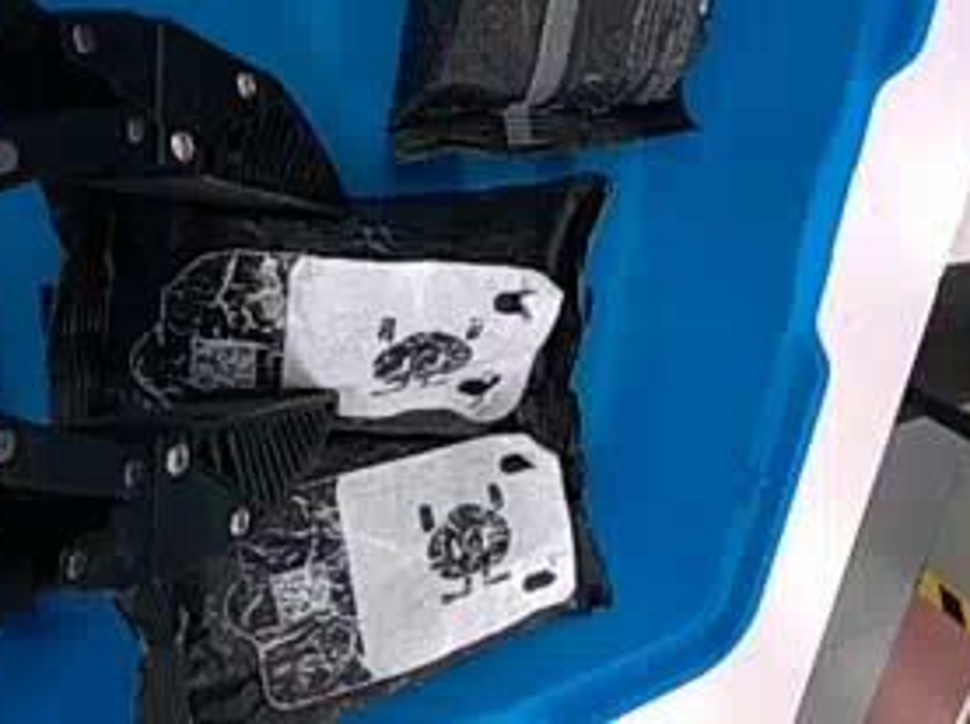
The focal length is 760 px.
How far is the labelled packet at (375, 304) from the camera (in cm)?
17.4
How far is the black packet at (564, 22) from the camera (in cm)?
19.1
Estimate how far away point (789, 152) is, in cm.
20.7
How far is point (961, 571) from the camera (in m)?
2.320
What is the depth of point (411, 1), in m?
0.189
